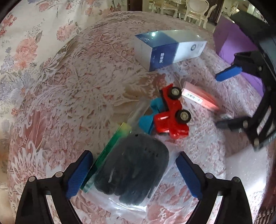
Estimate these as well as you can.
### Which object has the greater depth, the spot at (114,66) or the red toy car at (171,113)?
The spot at (114,66).

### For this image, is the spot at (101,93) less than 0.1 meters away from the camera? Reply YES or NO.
NO.

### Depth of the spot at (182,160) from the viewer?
It's 0.091 meters away.

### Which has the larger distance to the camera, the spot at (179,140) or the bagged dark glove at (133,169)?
That's the spot at (179,140).

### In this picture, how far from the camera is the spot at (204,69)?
The depth is 0.177 meters.

